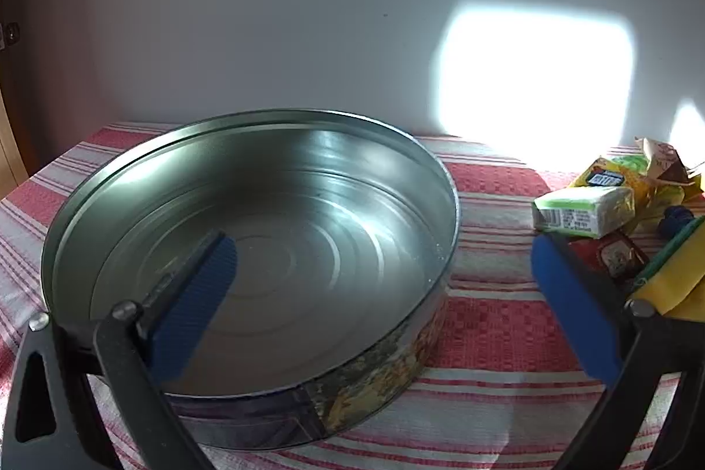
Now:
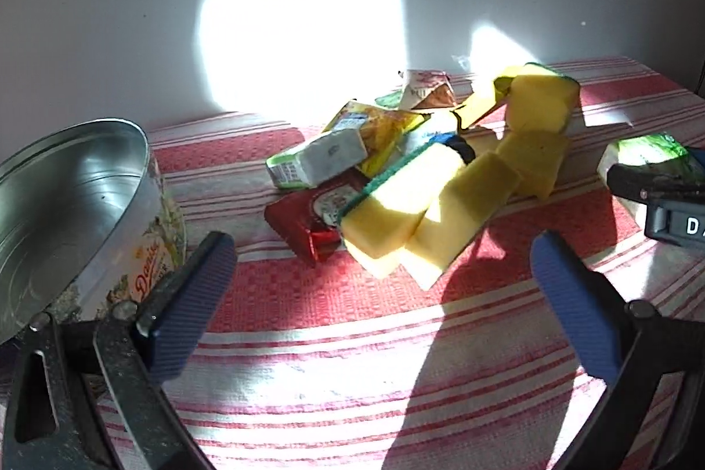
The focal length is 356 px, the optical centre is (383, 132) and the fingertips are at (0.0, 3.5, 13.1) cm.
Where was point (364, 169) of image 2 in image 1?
[626, 228]
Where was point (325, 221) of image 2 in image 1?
[611, 273]
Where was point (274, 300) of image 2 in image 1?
[553, 342]
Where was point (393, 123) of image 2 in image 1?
[647, 189]
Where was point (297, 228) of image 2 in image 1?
[602, 279]
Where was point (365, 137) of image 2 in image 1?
[633, 200]
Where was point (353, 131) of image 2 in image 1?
[626, 192]
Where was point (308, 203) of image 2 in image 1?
[596, 254]
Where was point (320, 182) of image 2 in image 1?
[603, 235]
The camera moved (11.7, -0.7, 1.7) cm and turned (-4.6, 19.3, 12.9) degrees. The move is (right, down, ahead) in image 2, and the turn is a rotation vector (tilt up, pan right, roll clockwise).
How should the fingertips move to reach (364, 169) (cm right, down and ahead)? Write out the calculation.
Same point in image 1: (626, 228)
Lens distortion: too large to triangulate
Estimated depth ≈ 24.6 cm
Right of the camera = (x - centre x) · depth / focal length = (364 - 383) · 24.6 / 356 = -1.3 cm
Down from the camera = (y - centre y) · depth / focal length = (169 - 132) · 24.6 / 356 = 2.6 cm
From the fingertips = (right, down, depth) - fingertips = (-1.3, 2.6, 24.6) - (0.0, 3.5, 13.1) = (-1.3, -0.9, 11.5) cm
Between the fingers? no
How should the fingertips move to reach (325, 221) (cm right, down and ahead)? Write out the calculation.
Same point in image 1: (611, 273)
Lens distortion: too large to triangulate
Estimated depth ≈ 19.6 cm
Right of the camera ≈ -3.3 cm
Down from the camera ≈ 5.1 cm
From the fingertips = (right, down, depth) - fingertips = (-3.3, 5.1, 19.6) - (0.0, 3.5, 13.1) = (-3.3, 1.6, 6.5) cm
Between the fingers? no
